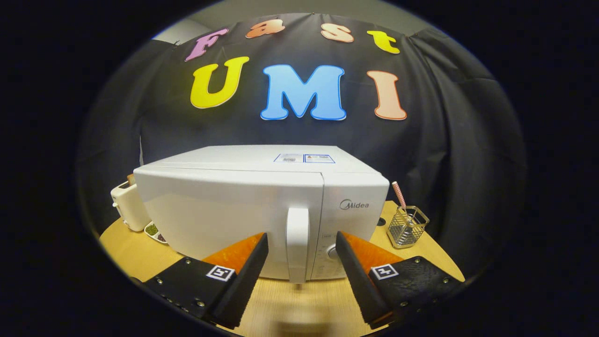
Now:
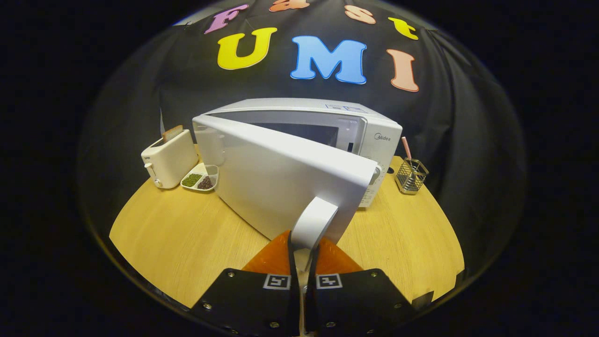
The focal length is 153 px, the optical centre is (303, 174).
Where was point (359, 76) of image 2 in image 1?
[338, 110]
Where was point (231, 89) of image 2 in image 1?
[202, 130]
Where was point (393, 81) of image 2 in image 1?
[377, 111]
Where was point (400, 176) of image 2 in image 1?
[393, 229]
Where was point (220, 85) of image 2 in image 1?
[193, 125]
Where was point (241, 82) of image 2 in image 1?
[212, 122]
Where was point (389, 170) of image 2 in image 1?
[380, 221]
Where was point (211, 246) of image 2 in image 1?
out of view
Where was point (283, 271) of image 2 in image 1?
on the gripper
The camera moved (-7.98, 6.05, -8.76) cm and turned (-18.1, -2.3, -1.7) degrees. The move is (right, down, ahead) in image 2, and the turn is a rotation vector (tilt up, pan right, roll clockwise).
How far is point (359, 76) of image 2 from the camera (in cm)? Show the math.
Match in image 1: (338, 110)
Lens distortion: too large to triangulate
Estimated depth ≈ 50.8 cm
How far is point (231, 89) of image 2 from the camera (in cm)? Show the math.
Match in image 1: (202, 130)
Lens distortion: too large to triangulate
Estimated depth ≈ 55.6 cm
